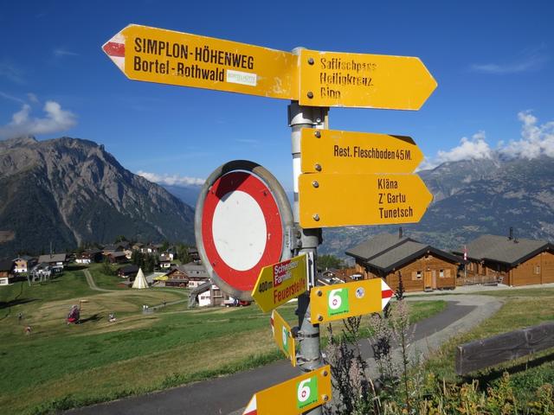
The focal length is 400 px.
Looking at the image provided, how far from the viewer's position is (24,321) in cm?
5597

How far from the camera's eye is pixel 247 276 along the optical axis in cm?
312

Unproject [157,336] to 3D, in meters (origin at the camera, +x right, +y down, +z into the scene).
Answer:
(-7.10, 7.67, 23.50)

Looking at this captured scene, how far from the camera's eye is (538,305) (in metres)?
18.6

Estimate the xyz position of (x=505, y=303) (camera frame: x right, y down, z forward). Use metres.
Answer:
(12.44, 5.24, 21.55)

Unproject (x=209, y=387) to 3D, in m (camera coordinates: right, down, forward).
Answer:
(-1.75, 4.71, 10.35)

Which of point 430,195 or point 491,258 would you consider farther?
point 491,258

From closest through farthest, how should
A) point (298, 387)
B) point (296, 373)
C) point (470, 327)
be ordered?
point (298, 387), point (296, 373), point (470, 327)

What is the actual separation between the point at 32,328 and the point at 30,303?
3260 centimetres

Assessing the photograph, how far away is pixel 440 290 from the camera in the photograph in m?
40.0

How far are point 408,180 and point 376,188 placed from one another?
385 millimetres

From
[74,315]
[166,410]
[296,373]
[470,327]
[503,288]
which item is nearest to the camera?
[166,410]

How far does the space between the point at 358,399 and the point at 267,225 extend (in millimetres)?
1939

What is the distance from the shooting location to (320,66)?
339 centimetres

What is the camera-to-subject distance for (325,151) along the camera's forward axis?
10.8 ft

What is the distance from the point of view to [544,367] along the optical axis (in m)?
6.08

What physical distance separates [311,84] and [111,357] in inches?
738

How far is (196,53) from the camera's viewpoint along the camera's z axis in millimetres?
3006

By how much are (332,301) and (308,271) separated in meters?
0.32

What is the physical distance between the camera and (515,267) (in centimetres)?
4306

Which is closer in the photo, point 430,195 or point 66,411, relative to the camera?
point 430,195

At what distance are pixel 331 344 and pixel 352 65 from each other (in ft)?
8.87
